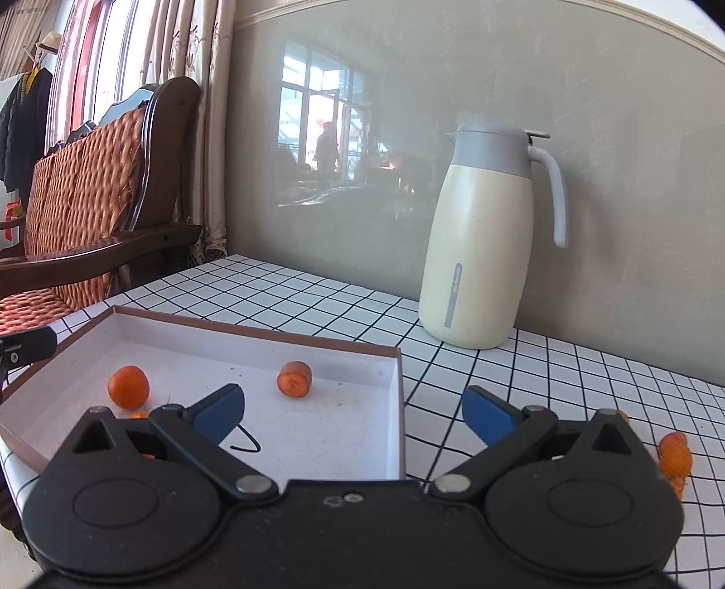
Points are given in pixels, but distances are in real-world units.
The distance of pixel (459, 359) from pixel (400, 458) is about 0.214 m.
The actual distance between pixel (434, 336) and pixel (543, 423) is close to 0.344 m.
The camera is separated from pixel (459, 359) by 0.380 m.
